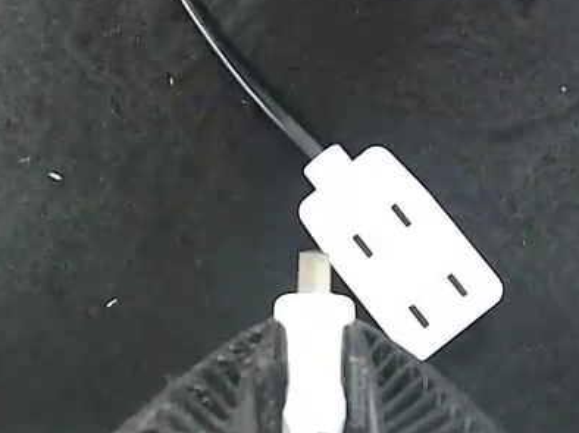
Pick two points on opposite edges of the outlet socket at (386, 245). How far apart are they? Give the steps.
True size ≈ 3.0 cm
Edges: (344, 281), (438, 204)
Size in the image = √((438 − 344)² + (281 − 204)²) = 122 px
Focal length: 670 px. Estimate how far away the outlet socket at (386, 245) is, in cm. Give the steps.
Depth = focal length × true size / size in the image = 670 × 3.0 / 122 = 16.5 cm
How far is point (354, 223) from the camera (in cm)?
16.1
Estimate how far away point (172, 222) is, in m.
0.178
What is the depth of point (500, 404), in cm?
18.0
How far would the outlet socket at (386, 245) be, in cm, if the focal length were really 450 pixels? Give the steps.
Depth = focal length × true size / size in the image = 450 × 3.0 / 122 = 11.1 cm
